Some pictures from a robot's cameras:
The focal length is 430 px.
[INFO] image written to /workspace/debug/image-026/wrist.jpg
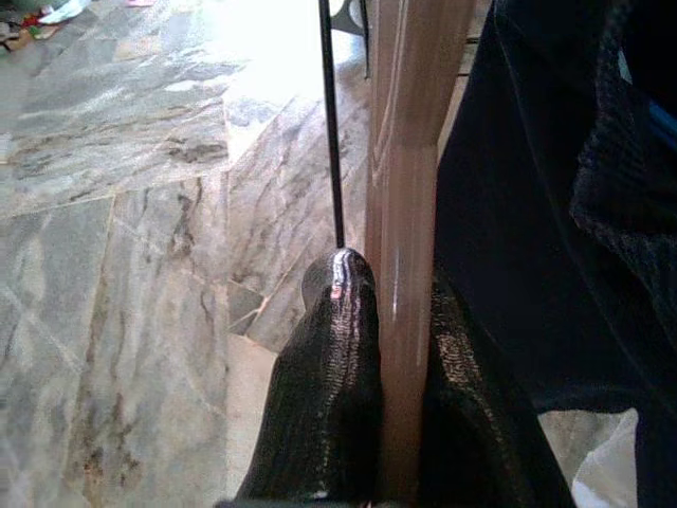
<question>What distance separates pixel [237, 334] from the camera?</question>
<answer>88.0 centimeters.</answer>
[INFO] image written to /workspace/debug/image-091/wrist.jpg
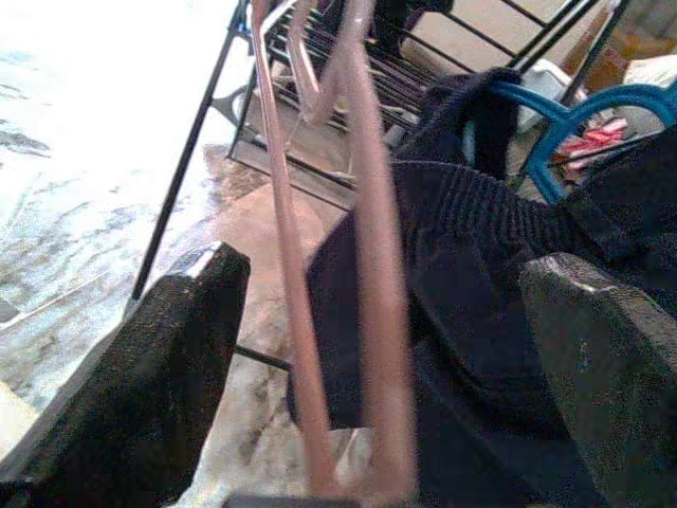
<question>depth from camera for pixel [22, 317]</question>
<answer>73.2 centimeters.</answer>
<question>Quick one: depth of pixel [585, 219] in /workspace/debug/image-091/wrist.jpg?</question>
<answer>16.3 centimeters.</answer>
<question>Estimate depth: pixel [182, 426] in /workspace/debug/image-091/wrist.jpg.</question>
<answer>6.9 centimeters.</answer>
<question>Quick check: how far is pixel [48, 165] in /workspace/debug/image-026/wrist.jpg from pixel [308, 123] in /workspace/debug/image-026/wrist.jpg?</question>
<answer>72.5 centimeters.</answer>
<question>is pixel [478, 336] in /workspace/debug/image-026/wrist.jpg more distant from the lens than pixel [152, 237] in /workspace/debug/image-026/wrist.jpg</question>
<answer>Nope.</answer>
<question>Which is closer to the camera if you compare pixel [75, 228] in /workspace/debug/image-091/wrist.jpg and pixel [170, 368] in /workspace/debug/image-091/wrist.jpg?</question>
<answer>Pixel [170, 368] in /workspace/debug/image-091/wrist.jpg.</answer>
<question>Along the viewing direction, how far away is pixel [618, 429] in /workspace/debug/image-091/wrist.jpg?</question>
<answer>6.8 centimeters.</answer>
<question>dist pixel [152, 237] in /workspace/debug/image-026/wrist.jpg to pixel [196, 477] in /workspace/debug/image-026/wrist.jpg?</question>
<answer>54.0 centimeters.</answer>
